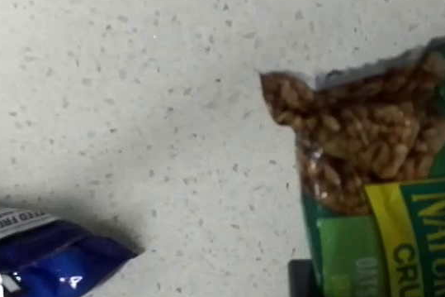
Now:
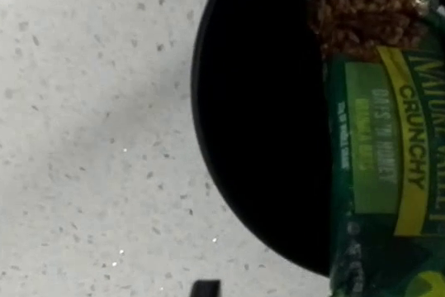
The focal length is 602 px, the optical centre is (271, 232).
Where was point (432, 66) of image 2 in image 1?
moved
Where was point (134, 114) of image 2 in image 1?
out of view
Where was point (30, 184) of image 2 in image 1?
out of view
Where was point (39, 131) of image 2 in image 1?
out of view
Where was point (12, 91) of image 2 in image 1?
out of view
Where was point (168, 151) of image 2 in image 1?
out of view
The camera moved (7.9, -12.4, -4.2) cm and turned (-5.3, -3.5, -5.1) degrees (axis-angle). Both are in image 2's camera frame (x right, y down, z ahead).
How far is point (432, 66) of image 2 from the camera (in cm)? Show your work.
Same point in image 1: it moved, so can't triangulate
Estimated depth ≈ 19.8 cm
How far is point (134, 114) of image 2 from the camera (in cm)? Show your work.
Same point in image 1: out of view, so can't triangulate
Estimated depth ≈ 23.8 cm
